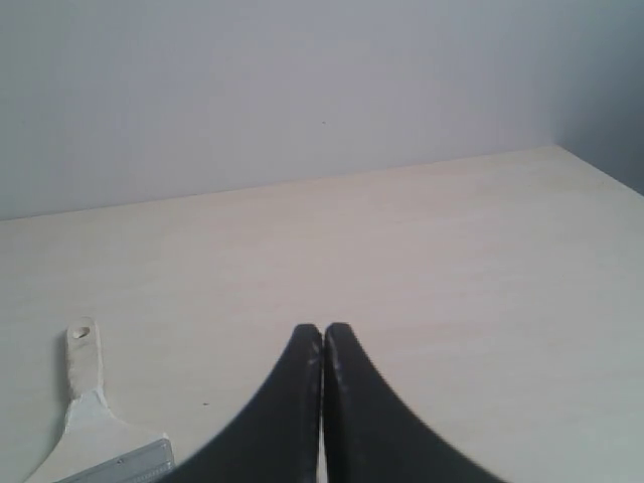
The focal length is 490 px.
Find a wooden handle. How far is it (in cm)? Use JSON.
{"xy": [84, 357], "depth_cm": 39.9}
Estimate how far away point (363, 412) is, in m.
0.079
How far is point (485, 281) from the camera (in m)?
0.461
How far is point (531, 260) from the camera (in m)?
0.486
